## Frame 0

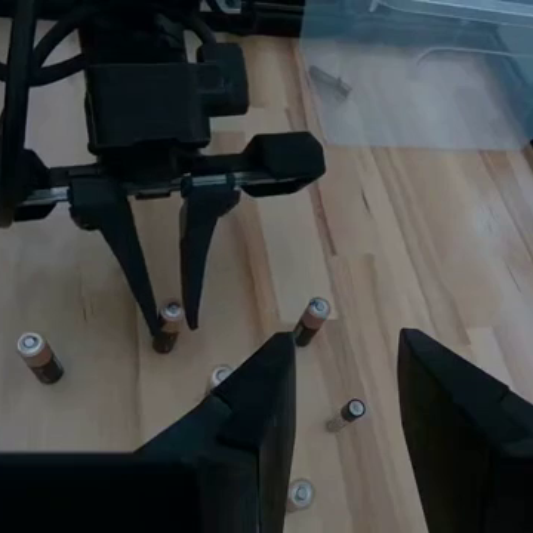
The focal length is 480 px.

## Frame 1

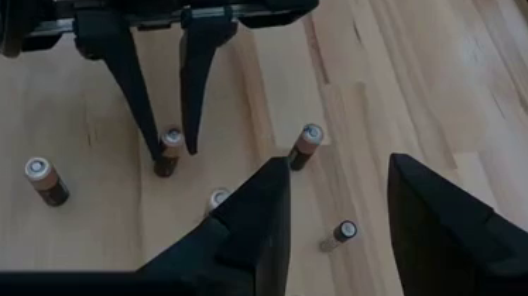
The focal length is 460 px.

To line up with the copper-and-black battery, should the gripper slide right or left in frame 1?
left
